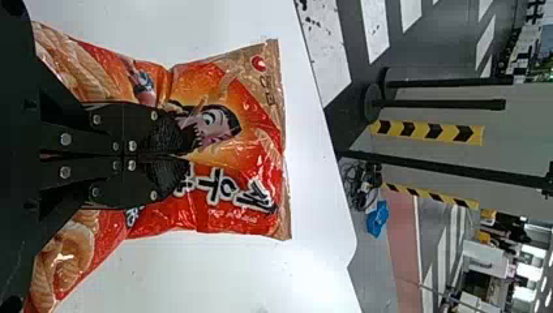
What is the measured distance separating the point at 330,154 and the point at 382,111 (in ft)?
6.851

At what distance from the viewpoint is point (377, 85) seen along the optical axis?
230.9 cm

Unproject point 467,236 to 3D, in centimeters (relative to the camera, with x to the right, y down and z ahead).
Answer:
(542.6, 232.2, 796.7)

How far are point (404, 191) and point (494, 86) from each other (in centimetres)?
113.9

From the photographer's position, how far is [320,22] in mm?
1694

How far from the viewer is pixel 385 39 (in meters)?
2.394

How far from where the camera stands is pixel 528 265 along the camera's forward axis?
8.095m

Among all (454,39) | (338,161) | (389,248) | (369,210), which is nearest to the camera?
(338,161)

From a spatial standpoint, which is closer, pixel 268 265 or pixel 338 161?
pixel 268 265

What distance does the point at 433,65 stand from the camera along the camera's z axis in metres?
3.523

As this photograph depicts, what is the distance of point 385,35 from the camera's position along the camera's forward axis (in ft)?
7.818

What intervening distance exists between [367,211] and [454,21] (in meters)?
3.206

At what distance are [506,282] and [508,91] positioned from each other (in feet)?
29.538

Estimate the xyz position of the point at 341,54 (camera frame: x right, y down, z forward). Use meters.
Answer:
(0.436, -0.686, 1.911)

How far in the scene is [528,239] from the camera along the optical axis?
8240 mm

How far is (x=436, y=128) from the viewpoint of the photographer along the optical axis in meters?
2.075

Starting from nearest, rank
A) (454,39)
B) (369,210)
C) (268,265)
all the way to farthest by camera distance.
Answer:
(268,265)
(369,210)
(454,39)

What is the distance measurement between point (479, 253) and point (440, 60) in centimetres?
668.9

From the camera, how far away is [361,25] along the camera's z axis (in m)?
2.069

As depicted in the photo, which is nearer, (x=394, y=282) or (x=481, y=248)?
(x=394, y=282)

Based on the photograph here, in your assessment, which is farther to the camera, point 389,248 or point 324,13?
point 389,248

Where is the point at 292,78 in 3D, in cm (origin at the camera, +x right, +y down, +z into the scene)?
(2.6, -12.2, 45.1)

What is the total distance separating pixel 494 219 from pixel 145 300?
11137 millimetres
